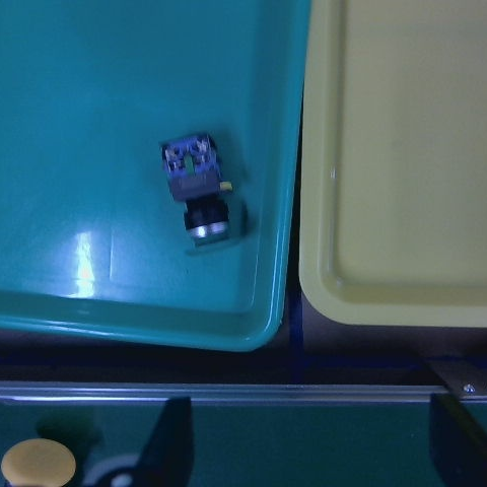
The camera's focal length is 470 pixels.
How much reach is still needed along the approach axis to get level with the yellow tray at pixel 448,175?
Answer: 7.0 inches.
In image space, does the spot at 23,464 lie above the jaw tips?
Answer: No.
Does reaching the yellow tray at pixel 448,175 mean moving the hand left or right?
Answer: Right.
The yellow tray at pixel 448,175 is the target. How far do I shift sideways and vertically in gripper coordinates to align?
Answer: Right 4.3 inches / up 3.4 inches.
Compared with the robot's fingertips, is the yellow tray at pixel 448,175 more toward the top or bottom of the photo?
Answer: Top.
